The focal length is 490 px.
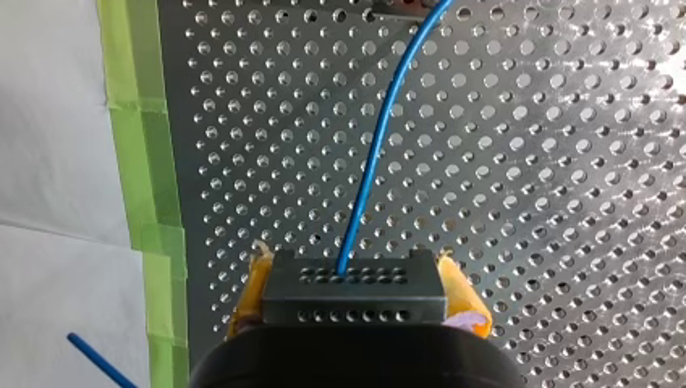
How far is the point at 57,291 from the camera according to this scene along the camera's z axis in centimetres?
45.8

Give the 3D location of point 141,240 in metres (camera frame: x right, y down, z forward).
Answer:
(-0.172, 0.027, 0.412)

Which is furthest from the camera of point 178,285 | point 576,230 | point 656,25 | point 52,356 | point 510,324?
point 52,356

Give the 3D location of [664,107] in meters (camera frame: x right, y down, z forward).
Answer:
(0.193, -0.061, 0.296)

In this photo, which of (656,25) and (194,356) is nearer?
(656,25)

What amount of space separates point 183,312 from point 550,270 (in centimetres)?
30.0

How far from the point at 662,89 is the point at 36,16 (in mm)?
441

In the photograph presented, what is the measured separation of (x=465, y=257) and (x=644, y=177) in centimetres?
12.5

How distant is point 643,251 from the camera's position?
32.4 centimetres

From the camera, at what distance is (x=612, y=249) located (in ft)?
1.077

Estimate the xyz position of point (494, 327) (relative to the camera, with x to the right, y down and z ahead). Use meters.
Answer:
(0.111, 0.089, 0.365)

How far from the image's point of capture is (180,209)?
394 mm

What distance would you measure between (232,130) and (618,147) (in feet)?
0.868

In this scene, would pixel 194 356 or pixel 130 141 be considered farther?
pixel 194 356

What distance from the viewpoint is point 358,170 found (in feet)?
1.151

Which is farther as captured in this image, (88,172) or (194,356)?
(194,356)

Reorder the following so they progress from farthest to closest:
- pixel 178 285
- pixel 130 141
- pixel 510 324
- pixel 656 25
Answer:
pixel 178 285, pixel 130 141, pixel 510 324, pixel 656 25

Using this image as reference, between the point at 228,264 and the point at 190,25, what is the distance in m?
0.184

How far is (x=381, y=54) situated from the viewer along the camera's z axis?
0.323m

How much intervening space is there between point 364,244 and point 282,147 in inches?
3.78

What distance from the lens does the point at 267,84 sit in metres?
0.347

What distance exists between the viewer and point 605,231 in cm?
32.6

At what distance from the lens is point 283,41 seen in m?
0.335
